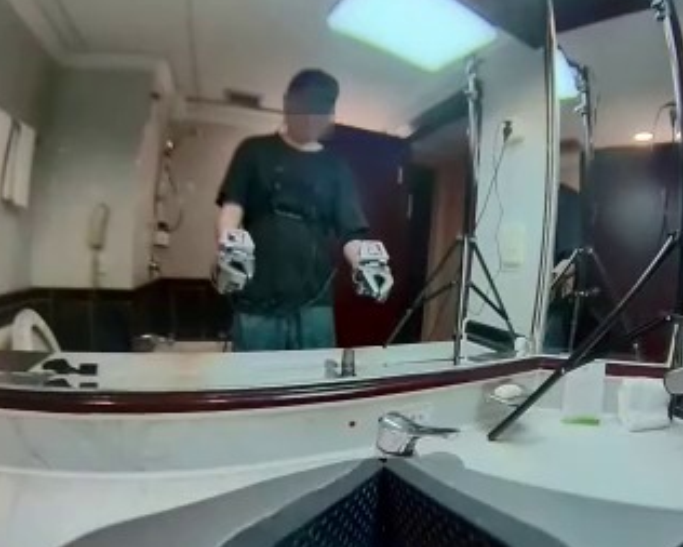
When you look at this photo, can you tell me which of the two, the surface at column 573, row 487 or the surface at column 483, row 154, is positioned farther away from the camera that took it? surface at column 483, row 154
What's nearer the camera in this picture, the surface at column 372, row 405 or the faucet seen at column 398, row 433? faucet seen at column 398, row 433
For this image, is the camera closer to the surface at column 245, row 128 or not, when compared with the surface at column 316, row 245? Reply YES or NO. NO
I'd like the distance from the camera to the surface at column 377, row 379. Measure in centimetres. 51.8
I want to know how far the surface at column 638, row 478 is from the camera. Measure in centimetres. 34.6
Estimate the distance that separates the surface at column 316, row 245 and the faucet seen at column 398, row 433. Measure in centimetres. 81.7
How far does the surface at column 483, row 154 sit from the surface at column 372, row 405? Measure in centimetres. 106.7
